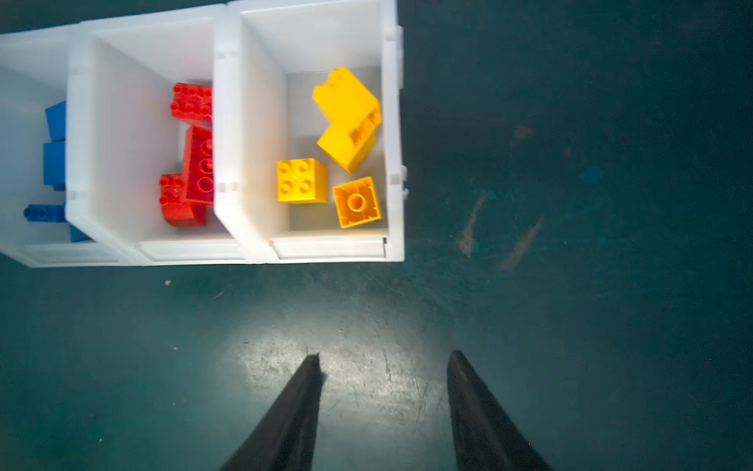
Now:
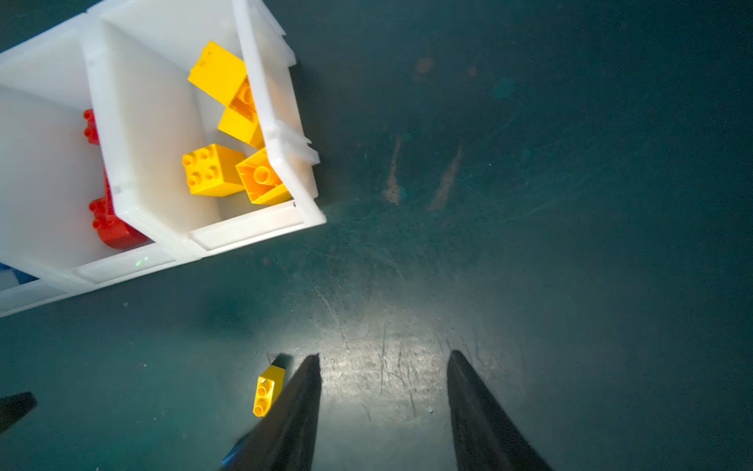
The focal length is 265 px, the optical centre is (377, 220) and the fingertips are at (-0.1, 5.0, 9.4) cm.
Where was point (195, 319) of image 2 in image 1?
[243, 317]
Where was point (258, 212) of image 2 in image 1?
[345, 238]
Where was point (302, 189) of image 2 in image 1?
[401, 232]
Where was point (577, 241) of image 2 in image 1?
[632, 334]
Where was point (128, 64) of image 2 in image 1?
[253, 64]
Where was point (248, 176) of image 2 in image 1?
[342, 200]
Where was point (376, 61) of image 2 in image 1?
[477, 116]
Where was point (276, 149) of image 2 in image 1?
[398, 195]
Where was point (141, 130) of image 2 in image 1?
[253, 133]
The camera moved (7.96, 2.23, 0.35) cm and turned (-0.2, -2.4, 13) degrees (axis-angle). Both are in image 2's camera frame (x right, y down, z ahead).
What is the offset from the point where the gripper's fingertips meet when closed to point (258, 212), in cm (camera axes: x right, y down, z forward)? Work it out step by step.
Match in image 1: (345, 238)
Lens distortion: small
Corrected for the turn = (345, 238) rotated by (0.2, 2.4, -13) degrees = (361, 242)
Shift in x = 361 - 258 = 103 px
Pixels from centre = 361 - 377 = -16 px
Depth = (focal length × move right - pixels from centre × move ahead) / shift = (265 × 7.96 - (-16) × 0.35) / 103 = (2109.4 - (-5.6)) / 103 = 2115 / 103 = 20.5 cm
Right of the camera = (x - centre x) × depth / focal length = (258 - 377) × 20.5 / 265 = -9.2 cm
Down from the camera = (y - centre y) × depth / focal length = (212 - 220) × 20.5 / 265 = -0.6 cm
Offset = (right, down, depth) - fingertips = (-9.2, -0.6, 20.5) - (-0.1, 5.0, 9.4) = (-9.1, -5.6, 11.1) cm
Between the fingers? no
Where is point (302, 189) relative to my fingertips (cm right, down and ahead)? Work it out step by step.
Match in image 1: (401, 232)
Lens distortion: small
Corrected for the turn = (401, 232) rotated by (0.2, 2.4, -13) degrees = (414, 224)
Shift in x = 414 - 302 = 112 px
Pixels from centre = 414 - 377 = 37 px
Depth = (focal length × move right - pixels from centre × move ahead) / shift = (265 × 7.96 - 37 × 0.35) / 112 = (2109.4 - 12.95) / 112 = 2096.45 / 112 = 18.7 cm
Right of the camera = (x - centre x) × depth / focal length = (302 - 377) × 18.7 / 265 = -5.3 cm
Down from the camera = (y - centre y) × depth / focal length = (189 - 220) × 18.7 / 265 = -2.2 cm
Offset = (right, down, depth) - fingertips = (-5.3, -2.2, 18.7) - (-0.1, 5.0, 9.4) = (-5.2, -7.2, 9.3) cm
Between the fingers? no
